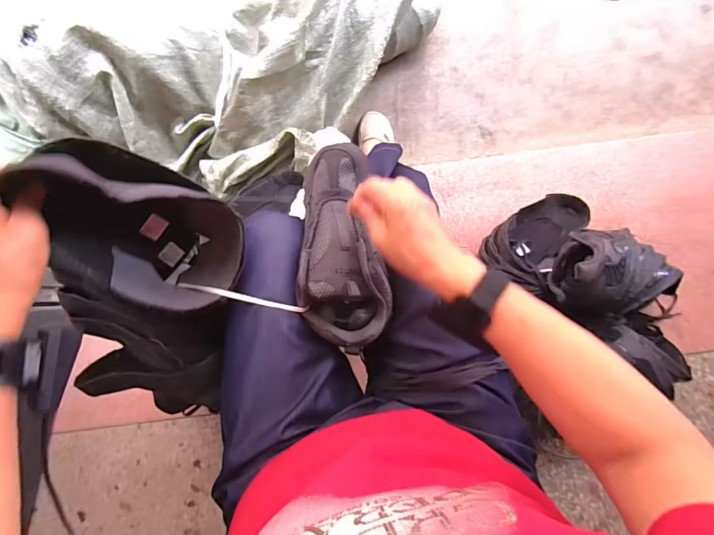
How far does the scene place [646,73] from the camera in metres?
1.015

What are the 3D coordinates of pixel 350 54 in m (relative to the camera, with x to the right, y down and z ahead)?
(-0.015, -0.431, 0.793)

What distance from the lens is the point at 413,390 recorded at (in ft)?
1.543

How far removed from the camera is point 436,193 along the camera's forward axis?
0.955 metres

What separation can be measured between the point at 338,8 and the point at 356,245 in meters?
0.551

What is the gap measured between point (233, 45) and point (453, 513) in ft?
3.051

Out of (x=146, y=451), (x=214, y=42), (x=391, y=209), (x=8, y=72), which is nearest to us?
(x=391, y=209)

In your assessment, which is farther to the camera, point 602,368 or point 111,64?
point 111,64

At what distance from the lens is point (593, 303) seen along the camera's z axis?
715 millimetres

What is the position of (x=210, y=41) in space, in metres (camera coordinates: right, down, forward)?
(-0.302, -0.464, 0.794)

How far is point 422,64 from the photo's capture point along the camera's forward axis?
3.298 feet

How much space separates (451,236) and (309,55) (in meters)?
0.494

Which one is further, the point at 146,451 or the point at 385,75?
the point at 385,75

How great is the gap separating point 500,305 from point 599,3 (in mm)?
1126

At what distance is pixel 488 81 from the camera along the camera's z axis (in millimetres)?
996

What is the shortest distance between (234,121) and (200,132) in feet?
0.353

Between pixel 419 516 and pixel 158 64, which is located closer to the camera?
pixel 419 516

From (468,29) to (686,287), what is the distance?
31.87 inches

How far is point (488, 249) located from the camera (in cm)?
83.6

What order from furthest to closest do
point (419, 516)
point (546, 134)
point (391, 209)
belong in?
point (546, 134) > point (391, 209) > point (419, 516)

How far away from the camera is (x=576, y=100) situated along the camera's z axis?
995 millimetres

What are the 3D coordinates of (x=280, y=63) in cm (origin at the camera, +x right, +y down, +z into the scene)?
(-14.5, -38.2, 72.8)

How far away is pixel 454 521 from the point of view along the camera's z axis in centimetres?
20.5
